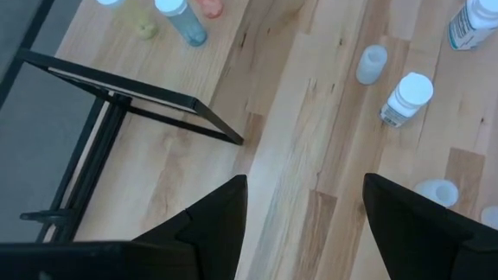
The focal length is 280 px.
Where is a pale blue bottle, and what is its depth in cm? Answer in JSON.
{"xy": [171, 5], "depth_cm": 24.3}
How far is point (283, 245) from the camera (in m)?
0.390
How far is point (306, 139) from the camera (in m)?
0.417
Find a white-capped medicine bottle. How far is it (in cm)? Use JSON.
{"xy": [475, 22], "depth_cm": 36.3}
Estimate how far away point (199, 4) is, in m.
0.295
